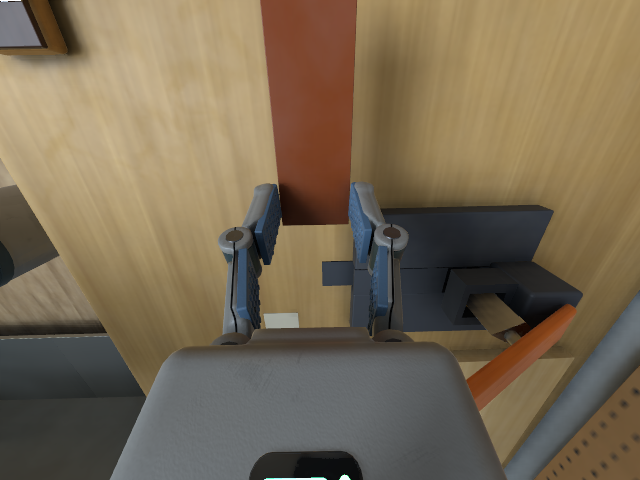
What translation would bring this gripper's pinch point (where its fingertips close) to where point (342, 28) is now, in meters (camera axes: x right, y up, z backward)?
(0.014, 0.086, 0.025)

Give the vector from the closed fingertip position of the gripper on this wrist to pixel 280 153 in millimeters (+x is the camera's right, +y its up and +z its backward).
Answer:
(-20, 35, 0)

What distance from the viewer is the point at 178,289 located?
0.28 meters

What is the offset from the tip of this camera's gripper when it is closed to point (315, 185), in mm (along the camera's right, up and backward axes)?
(0, 18, -8)

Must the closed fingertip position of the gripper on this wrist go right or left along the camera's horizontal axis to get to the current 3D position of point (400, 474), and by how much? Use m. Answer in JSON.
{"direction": "right", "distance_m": 0.017}

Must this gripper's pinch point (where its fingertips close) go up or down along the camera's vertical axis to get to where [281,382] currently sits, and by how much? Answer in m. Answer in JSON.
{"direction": "down", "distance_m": 0.047}

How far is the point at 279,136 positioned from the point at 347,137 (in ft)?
0.13

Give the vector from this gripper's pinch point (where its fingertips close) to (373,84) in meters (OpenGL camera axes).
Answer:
(0.047, 0.112, -0.054)

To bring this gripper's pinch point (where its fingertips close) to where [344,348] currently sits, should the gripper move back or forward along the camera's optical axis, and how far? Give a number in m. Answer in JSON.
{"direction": "back", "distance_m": 0.081}

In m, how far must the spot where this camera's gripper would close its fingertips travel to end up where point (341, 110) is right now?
0.06

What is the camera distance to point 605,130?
0.21 meters

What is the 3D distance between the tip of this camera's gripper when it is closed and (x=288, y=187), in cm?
2.5

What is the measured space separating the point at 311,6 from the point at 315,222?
0.11 meters

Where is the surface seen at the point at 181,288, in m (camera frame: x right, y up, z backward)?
(-0.169, -0.059, -0.279)

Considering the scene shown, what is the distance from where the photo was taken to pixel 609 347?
1.071 ft

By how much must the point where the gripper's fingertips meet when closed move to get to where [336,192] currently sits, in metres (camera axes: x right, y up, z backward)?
(0.014, 0.014, -0.011)

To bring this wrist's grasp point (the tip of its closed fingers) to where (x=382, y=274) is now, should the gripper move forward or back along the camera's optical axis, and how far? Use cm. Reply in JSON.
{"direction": "back", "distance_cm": 4.9}

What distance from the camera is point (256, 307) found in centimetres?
9.2

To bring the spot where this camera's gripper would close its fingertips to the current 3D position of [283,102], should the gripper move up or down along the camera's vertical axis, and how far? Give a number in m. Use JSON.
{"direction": "up", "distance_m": 0.058}

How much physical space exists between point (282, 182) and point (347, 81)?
6.5 centimetres
